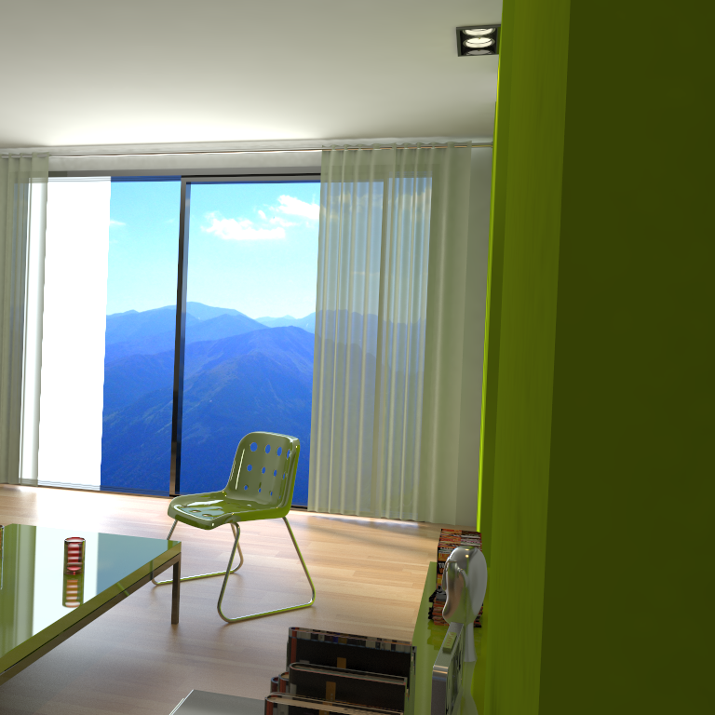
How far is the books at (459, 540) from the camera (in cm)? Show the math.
Endpoints: (441, 530), (440, 586)
True size ≈ 19.9 cm
Size in pixels = sqrt((441 - 440)^2 + (586 - 530)^2) = 56 px
Focal length ≈ 830 px
Depth = focal length * true size / size in pixels = 830 * 19.9 / 56 = 294.9 cm
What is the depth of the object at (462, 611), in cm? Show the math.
Endpoints: (465, 546), (465, 661)
True size ≈ 31.1 cm
Size in pixels = 661 - 546 = 115 px
Depth = focal length * true size / size in pixels = 830 * 31.1 / 115 = 224.5 cm
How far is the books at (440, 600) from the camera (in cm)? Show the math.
Endpoints: (428, 598), (481, 626)
True size ≈ 18.4 cm
Size in pixels = sqrt((481 - 428)^2 + (626 - 598)^2) = 60 px
Depth = focal length * true size / size in pixels = 830 * 18.4 / 60 = 254.5 cm
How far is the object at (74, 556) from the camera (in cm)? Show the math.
Endpoints: (74, 536), (74, 575)
True size ≈ 14.0 cm
Size in pixels = 575 - 536 = 39 px
Depth = focal length * true size / size in pixels = 830 * 14.0 / 39 = 297.9 cm
